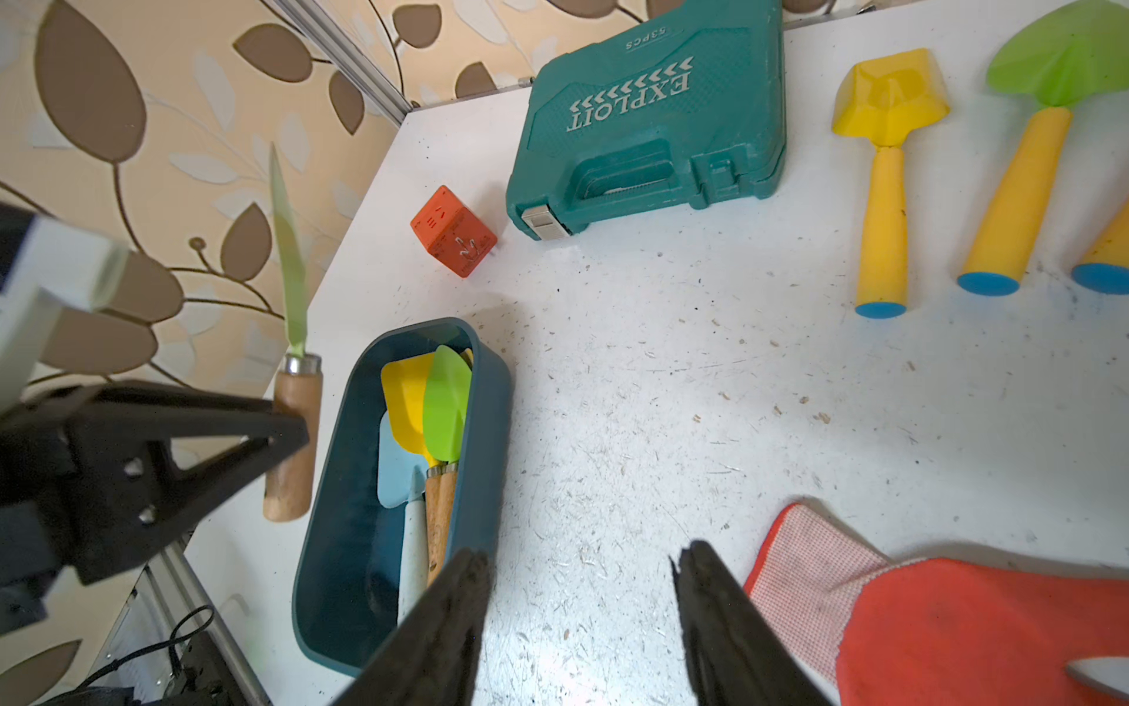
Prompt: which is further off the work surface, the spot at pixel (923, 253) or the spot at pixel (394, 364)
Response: spot at pixel (394, 364)

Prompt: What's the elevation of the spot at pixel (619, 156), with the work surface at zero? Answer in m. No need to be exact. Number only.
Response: 0.04

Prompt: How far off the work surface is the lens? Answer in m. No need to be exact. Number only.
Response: 0.28

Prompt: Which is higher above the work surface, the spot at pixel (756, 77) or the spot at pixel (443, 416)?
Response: spot at pixel (756, 77)

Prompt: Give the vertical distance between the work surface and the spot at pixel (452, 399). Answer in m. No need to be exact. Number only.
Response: 0.03

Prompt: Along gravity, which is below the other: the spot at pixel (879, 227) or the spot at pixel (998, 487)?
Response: spot at pixel (998, 487)

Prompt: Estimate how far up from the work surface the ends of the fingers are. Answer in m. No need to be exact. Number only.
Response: 0.19

